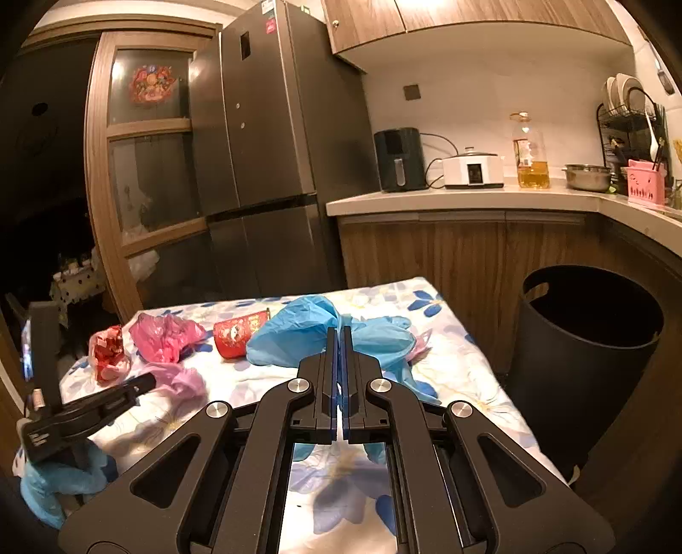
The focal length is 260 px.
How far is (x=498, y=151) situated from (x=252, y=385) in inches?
53.18

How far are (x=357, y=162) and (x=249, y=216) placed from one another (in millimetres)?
565

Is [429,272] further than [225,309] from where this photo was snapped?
Yes

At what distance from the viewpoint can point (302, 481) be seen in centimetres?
15.7

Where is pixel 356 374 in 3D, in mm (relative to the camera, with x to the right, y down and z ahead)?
(7, 38, 91)

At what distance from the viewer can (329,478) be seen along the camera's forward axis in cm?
15.9

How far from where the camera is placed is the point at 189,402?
235mm

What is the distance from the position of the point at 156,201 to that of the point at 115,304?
56.4 cm

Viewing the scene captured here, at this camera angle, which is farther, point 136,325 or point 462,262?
point 462,262

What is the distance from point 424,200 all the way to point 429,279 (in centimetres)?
27.4

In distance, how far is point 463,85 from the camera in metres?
0.948

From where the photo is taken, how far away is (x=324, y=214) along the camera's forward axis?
958 millimetres

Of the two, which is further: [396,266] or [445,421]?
[396,266]

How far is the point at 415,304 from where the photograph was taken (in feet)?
1.440

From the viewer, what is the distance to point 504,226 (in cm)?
67.5

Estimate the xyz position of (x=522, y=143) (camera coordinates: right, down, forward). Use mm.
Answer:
(761, -525, 770)

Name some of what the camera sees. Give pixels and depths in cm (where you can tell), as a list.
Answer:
- steel fridge [273,171]: 88.5 cm
- wooden counter [469,200]: 69.4 cm
- blue plastic bag [299,337]: 15.1 cm
- black trash bin [584,341]

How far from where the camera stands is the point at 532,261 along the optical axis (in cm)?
65.4
